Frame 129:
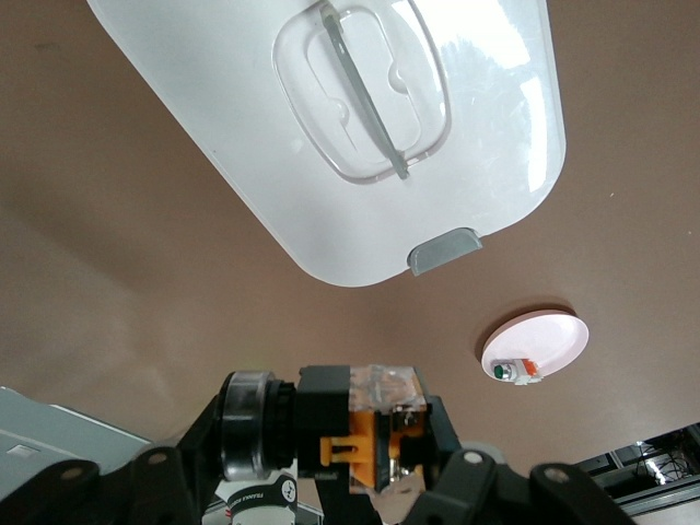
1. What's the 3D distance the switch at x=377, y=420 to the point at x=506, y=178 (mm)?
260 millimeters or so.
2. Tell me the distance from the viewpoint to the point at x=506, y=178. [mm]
Close to 329 millimeters.
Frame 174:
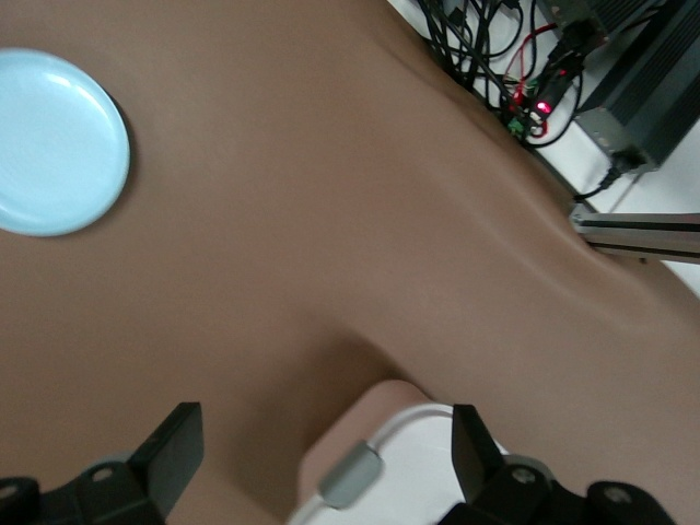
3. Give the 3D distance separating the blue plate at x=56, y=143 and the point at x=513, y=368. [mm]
Just about 627 millimeters.
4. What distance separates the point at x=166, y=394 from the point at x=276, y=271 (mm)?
The distance is about 199 millimeters.
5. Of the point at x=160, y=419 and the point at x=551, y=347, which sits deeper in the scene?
I think the point at x=551, y=347.
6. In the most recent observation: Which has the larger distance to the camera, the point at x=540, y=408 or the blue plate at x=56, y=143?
The more distant is the point at x=540, y=408.
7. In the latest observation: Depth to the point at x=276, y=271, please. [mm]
It's roughly 518 millimeters from the lens.
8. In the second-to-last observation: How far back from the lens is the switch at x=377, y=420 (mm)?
Maybe 124 millimeters.
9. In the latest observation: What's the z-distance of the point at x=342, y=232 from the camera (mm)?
The point at x=342, y=232 sits about 528 millimeters away.
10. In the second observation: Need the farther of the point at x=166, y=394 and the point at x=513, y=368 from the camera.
The point at x=513, y=368 is deeper.
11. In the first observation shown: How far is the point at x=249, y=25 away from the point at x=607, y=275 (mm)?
623 millimeters or so.
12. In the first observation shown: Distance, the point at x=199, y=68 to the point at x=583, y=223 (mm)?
About 519 millimeters.
